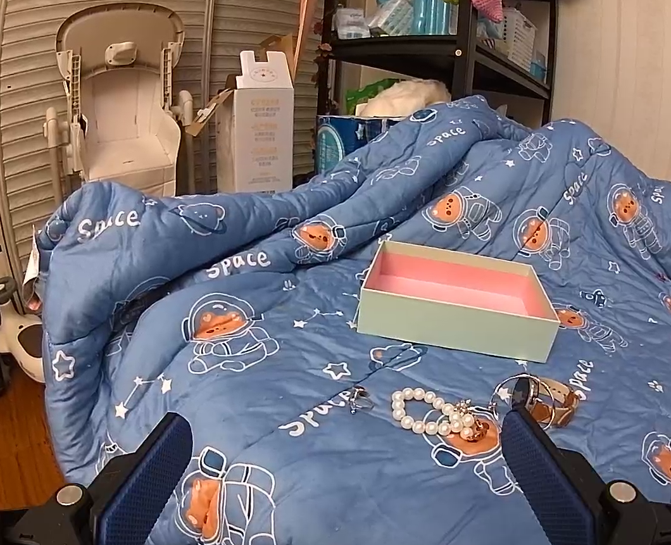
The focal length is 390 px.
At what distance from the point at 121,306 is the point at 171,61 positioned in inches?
47.37

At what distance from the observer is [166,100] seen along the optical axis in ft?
3.945

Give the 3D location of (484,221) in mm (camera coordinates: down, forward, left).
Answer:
(-77, 536, -217)

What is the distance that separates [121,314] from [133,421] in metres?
0.136

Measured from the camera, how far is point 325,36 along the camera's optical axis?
3.368 feet

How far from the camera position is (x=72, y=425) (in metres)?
0.282

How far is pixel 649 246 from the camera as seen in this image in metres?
0.506

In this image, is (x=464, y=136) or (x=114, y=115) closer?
(x=464, y=136)

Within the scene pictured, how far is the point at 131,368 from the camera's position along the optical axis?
29.9 cm

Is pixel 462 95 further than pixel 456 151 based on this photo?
Yes

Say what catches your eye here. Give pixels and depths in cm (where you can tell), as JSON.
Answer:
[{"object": "blue space-print quilt", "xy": [349, 509], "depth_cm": 19.2}, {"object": "small silver ring", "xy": [358, 399]}, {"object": "white pearl bracelet", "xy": [421, 411]}]

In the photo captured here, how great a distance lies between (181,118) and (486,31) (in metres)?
1.070

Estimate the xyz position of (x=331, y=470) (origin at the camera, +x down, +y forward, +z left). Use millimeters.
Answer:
(121, 217, 3)

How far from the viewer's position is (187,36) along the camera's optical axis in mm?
1265

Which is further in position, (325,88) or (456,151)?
(325,88)

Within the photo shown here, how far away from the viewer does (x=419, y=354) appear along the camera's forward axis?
35.1 centimetres

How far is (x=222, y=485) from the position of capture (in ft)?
0.706

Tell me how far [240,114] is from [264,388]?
54.6 cm
